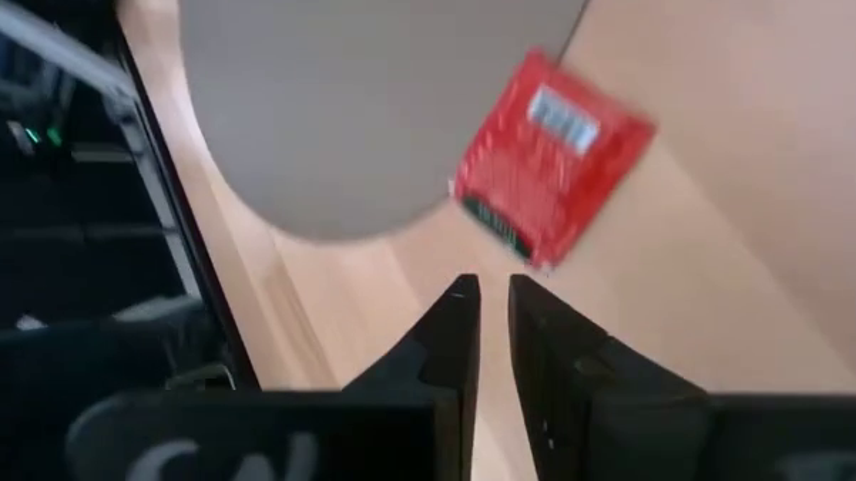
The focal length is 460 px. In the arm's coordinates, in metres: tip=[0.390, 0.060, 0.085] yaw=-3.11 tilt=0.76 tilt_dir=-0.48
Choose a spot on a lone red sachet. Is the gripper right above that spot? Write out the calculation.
Lone red sachet: at (554, 157)
Where the gripper would land: (629, 270)
Offset right in the image: about -0.030 m
Offset up in the image: about 0.045 m
Image right, in the arm's axes = (cos(yaw), sin(yaw)) = (cos(-3.11), sin(-3.11)) = (-1.000, -0.032)
Image up, in the arm's axes = (-sin(yaw), cos(yaw)) = (0.032, -1.000)
Move = offset right * image right + offset up * image up = -0.030 * (-1.000, -0.032) + 0.045 * (0.032, -1.000) = (0.031, -0.044) m
Goal = tip + move = (0.390, 0.060) + (0.031, -0.044) = (0.421, 0.016) m
Length of the move = sqrt(0.031^2 + (-0.044)^2) = 0.054 m
Lined up (within 0.02 m)? 0.054 >= 0.02, so no
